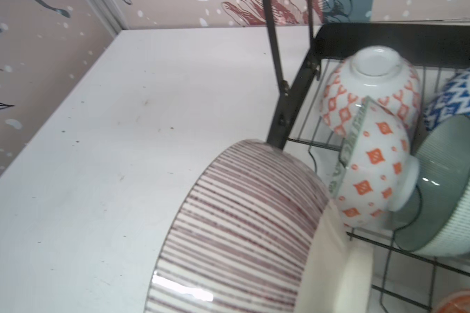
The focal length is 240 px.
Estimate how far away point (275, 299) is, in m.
0.069
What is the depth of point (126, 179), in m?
0.374
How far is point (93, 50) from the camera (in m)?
0.622
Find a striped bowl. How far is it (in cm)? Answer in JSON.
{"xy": [258, 295], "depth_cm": 6.8}
